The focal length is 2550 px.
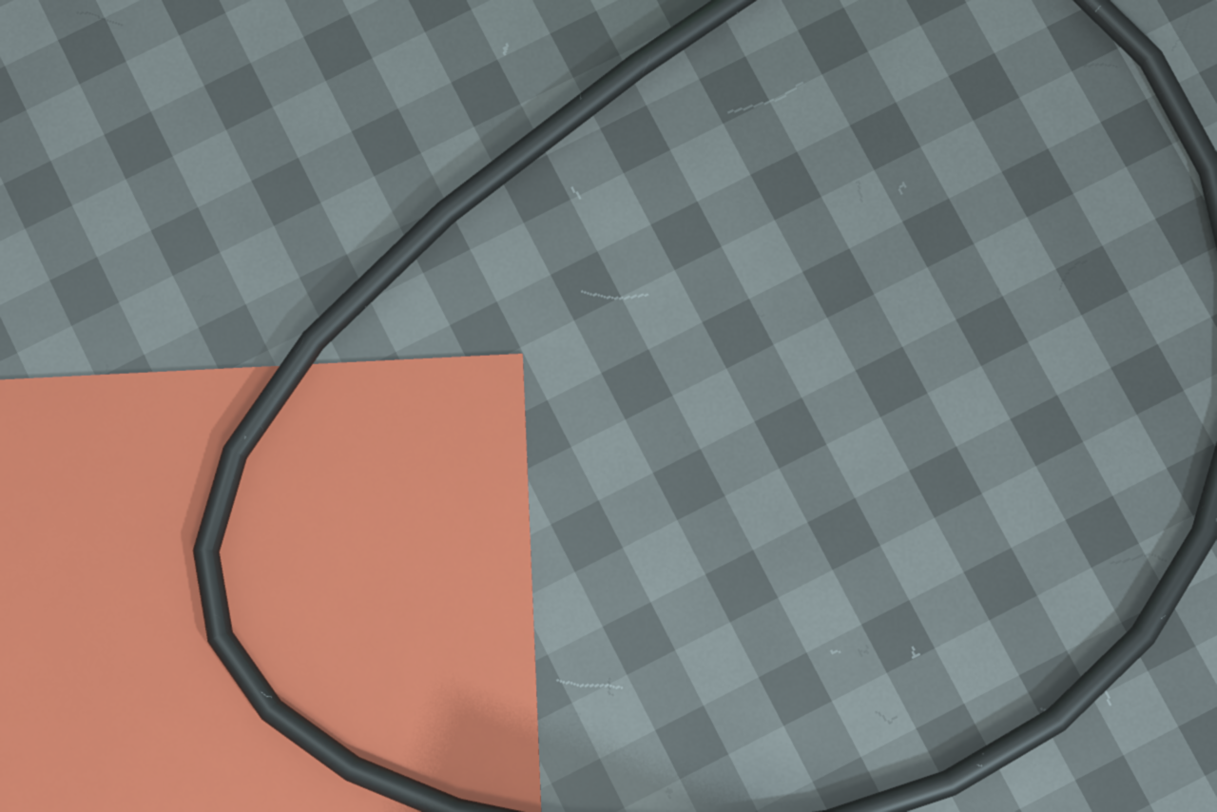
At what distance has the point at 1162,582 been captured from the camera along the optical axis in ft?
1.479

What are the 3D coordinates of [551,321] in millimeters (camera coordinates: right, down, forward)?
(-10, -15, 467)

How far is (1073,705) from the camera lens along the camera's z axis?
1.464 feet

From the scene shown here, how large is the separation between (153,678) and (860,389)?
13.7 centimetres

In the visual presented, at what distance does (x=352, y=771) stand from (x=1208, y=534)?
157mm

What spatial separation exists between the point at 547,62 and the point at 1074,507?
0.127 metres

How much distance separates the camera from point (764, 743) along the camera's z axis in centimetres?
45.2

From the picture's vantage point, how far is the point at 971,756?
1.464ft

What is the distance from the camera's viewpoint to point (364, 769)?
0.447 metres

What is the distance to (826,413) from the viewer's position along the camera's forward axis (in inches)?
18.20

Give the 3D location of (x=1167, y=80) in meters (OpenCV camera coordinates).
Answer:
(0.102, -0.060, 0.466)

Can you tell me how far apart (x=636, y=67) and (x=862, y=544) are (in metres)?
0.097

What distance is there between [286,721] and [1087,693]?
0.461 ft

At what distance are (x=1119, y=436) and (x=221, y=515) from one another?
162mm

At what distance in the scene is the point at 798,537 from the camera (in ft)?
1.504

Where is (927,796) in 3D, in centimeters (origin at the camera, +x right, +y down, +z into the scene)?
(5.6, 6.8, 44.4)

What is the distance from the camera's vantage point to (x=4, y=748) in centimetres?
45.4

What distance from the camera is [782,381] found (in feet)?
1.521
